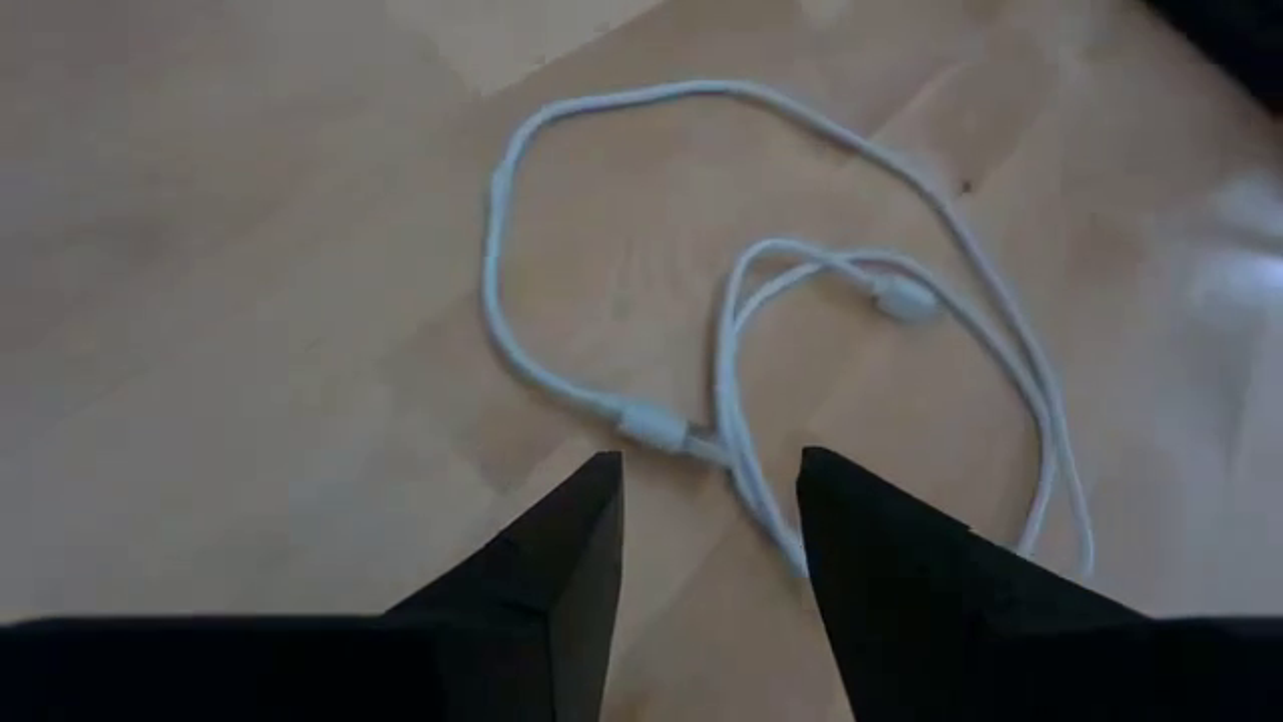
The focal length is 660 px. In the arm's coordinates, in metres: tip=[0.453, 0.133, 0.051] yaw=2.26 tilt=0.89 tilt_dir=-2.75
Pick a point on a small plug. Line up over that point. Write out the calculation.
Small plug: pixel (652, 426)
Spot straight below the gripper: (627, 532)
Offset right in the image ≈ 0.004 m
Offset up in the image ≈ 0.024 m
Image right, in the arm's axes = (cos(yaw), sin(yaw)) = (cos(2.26), sin(2.26)) = (-0.636, 0.772)
Image up, in the arm's axes = (-sin(yaw), cos(yaw)) = (-0.772, -0.636)
Move = offset right × image right + offset up × image up = 0.004 × (-0.636, 0.772) + 0.024 × (-0.772, -0.636) = (-0.021, -0.012) m
Target = tip + move = (0.453, 0.133) + (-0.021, -0.012) = (0.432, 0.121) m
Length of the move = √((-0.021)² + (-0.012)²) = 0.024 m
Lined up before the move (within 0.02 m)? 0.024 ≥ 0.02, so no
